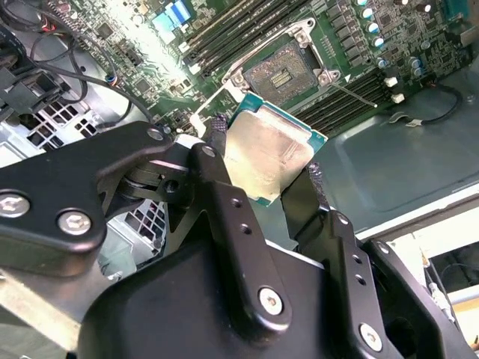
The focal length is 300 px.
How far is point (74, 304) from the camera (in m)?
0.057
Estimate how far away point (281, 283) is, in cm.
6.8
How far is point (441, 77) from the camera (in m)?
0.292
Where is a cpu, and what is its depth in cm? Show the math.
Position in the image: (269, 160)
Edges: (228, 129), (299, 174)
Span in the image = sqrt((299 - 228)**2 + (174 - 129)**2) = 84 px
Physical span ~ 4.2 cm
Distance = focal length * physical span / span in the image = 300 * 4.2 / 84 = 15.0 cm
